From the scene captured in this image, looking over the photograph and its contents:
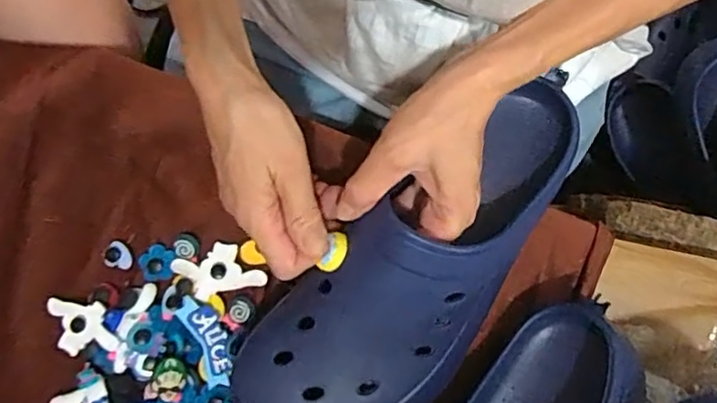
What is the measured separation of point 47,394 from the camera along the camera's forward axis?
0.441 m

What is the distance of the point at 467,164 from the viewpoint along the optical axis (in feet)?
1.061

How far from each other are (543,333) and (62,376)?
1.090ft

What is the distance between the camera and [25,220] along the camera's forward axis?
453mm

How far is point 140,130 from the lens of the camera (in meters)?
0.449

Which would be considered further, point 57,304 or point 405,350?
point 57,304

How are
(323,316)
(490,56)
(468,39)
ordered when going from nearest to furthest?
1. (490,56)
2. (323,316)
3. (468,39)

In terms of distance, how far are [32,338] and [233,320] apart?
14.4 cm

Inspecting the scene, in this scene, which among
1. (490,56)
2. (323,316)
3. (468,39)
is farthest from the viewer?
(468,39)

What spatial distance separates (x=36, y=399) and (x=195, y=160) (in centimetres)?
19.6

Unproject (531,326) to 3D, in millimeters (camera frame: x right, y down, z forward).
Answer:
(114, 82, 385)

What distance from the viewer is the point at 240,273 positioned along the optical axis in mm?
429

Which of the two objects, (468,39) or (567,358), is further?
(468,39)

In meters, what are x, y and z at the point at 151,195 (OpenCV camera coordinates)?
(-0.149, -0.005, 0.446)

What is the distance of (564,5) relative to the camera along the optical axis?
1.026 feet

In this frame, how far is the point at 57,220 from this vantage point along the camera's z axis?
0.451 metres

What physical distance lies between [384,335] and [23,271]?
10.73 inches

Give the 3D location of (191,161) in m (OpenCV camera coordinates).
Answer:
(-0.121, -0.030, 0.442)

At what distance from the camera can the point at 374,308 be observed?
34.9 centimetres

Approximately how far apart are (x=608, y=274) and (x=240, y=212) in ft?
0.841

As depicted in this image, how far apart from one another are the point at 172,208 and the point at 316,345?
0.525ft

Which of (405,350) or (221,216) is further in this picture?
(221,216)

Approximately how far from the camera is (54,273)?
447mm
